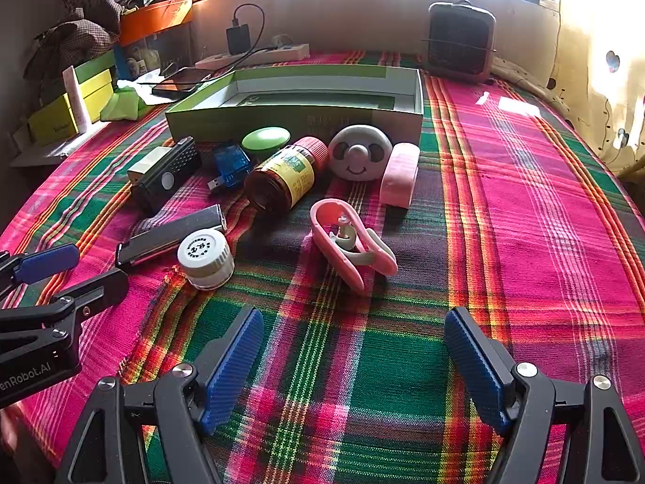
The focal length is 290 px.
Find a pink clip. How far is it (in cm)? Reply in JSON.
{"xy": [354, 236], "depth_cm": 13.4}
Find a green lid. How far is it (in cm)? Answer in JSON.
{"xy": [265, 138], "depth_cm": 18.0}
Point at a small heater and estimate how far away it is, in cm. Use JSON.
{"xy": [461, 30], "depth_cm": 34.2}
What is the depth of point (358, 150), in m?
0.180
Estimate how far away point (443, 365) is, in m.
0.107
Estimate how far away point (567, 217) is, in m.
0.171
